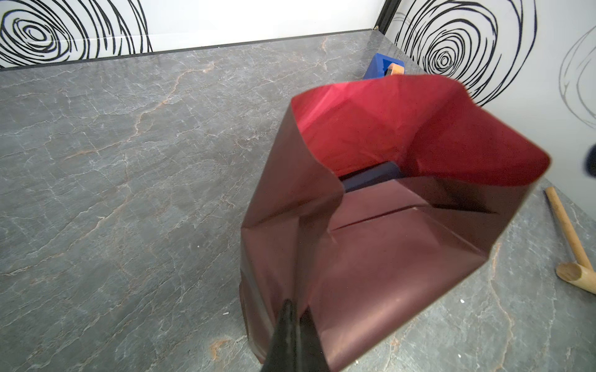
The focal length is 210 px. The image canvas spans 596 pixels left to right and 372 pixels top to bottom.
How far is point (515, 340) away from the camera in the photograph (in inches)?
9.76

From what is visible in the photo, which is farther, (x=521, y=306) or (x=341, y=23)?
(x=341, y=23)

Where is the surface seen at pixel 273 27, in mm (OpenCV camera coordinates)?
(-52, -349, 482)

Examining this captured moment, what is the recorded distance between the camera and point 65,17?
1.040ft

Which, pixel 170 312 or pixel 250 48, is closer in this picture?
pixel 170 312

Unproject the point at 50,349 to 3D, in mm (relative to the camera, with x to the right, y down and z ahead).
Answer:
(-204, 125, 172)

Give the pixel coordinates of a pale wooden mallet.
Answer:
(581, 277)

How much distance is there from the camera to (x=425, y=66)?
1.932 ft

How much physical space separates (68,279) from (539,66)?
800 mm

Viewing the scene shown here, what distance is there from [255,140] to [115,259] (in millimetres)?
212

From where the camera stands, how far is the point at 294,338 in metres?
0.069

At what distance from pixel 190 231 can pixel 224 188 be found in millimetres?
62

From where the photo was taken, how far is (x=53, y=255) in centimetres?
20.2

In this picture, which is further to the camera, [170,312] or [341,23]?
[341,23]

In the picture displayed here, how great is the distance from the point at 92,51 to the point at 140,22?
9.3 centimetres

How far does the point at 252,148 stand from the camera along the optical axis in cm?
31.0

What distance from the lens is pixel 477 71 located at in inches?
19.64

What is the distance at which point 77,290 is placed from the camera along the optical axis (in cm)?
19.3

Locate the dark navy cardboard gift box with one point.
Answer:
[371,177]
